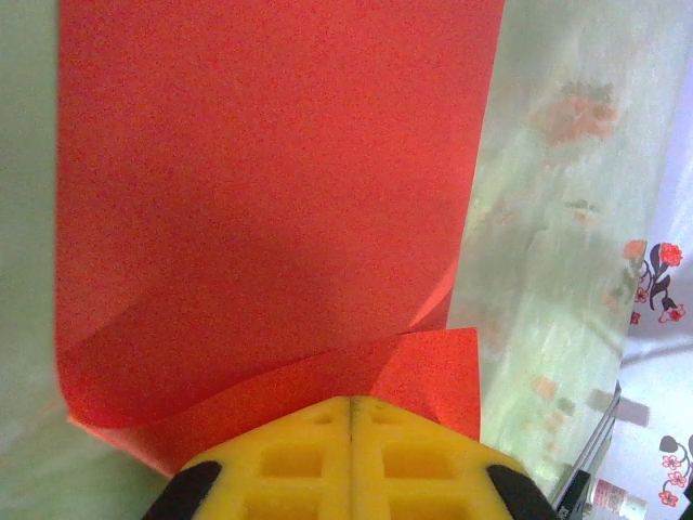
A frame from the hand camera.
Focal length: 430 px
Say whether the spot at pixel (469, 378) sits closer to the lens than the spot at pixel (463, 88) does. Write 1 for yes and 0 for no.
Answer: 0
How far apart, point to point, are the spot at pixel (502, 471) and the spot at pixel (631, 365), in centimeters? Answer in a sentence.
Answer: From the spot at pixel (502, 471) to the spot at pixel (631, 365) it is 65.0 cm.
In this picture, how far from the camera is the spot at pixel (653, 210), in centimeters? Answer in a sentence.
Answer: From the lens, the spot at pixel (653, 210) is about 49.8 cm away.
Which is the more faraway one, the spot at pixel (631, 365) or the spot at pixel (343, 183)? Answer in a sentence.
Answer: Of the spot at pixel (631, 365) and the spot at pixel (343, 183), the camera is farther from the spot at pixel (631, 365).
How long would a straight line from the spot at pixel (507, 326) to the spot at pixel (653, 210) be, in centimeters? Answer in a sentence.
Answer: The 3D distance between the spot at pixel (507, 326) and the spot at pixel (653, 210) comes to 44.7 cm.
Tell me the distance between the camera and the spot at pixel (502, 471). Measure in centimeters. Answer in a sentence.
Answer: The spot at pixel (502, 471) is at a depth of 6.1 cm.
